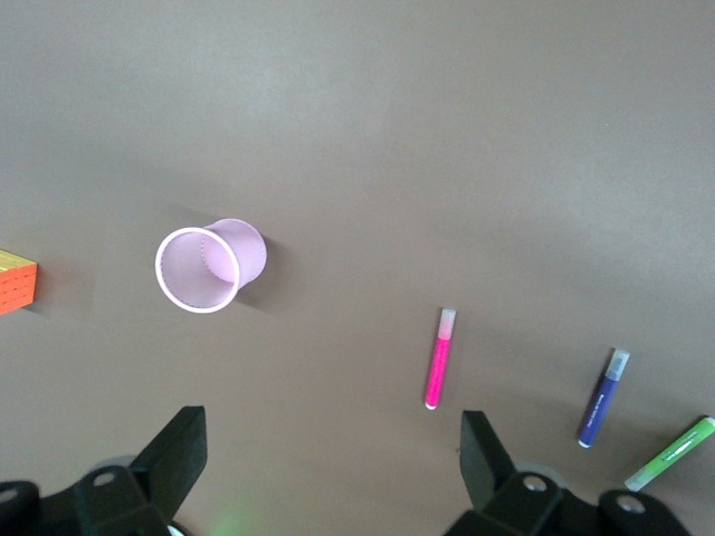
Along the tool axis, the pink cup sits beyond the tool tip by 0.369 m.
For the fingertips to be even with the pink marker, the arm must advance 0.357 m.
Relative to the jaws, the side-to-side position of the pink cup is 0.181 m left.
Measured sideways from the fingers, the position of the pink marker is 0.107 m right.
